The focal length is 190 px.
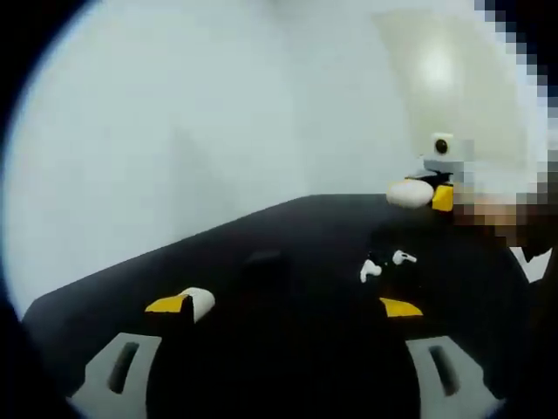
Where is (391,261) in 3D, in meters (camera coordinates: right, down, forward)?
(0.136, 0.058, 0.202)

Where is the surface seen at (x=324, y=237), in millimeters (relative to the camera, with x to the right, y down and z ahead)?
(72, 40, 326)

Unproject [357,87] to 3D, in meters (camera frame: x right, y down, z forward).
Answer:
(0.301, -0.535, 0.594)

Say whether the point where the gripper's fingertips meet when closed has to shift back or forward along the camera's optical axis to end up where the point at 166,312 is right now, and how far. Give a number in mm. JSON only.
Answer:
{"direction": "back", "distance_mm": 44}

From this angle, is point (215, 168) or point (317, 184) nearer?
point (215, 168)

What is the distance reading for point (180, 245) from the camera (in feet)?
1.30

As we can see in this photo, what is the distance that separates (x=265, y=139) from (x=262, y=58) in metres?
0.41

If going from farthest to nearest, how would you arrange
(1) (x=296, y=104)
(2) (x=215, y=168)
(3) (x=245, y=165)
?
(1) (x=296, y=104) > (3) (x=245, y=165) > (2) (x=215, y=168)

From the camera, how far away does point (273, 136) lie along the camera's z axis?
0.71 metres

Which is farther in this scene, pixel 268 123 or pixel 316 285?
pixel 268 123

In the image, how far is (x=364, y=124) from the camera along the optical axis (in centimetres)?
64.1

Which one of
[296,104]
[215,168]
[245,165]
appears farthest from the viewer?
[296,104]

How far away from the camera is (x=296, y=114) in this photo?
803mm

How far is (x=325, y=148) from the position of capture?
2.562 feet

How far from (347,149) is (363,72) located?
36.5cm

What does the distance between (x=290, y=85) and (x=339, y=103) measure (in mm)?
281

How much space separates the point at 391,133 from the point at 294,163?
45.5 cm

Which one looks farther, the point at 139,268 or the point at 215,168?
the point at 215,168

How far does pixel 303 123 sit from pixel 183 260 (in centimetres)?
77.3

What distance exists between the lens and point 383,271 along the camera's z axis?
0.19 metres

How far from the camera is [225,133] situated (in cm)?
53.8

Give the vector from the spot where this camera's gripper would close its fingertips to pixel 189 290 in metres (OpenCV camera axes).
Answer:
(-0.105, 0.034, 0.052)

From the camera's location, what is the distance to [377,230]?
31.3 centimetres

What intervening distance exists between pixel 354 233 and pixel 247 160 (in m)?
0.46

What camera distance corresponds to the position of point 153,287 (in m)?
0.21

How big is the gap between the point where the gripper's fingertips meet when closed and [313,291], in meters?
0.07

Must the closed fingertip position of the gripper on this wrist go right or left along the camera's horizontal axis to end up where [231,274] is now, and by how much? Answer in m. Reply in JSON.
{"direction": "left", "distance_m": 0.072}
